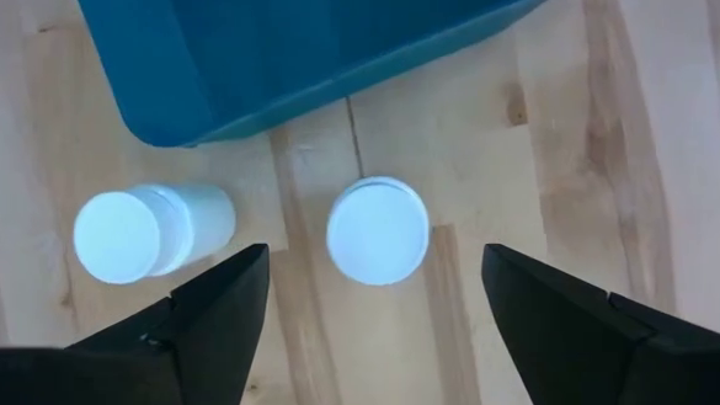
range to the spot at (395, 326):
8.4 inches.
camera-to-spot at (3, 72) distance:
8.7 inches.
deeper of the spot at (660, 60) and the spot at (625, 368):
The spot at (660, 60).
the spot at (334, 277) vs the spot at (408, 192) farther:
The spot at (334, 277).
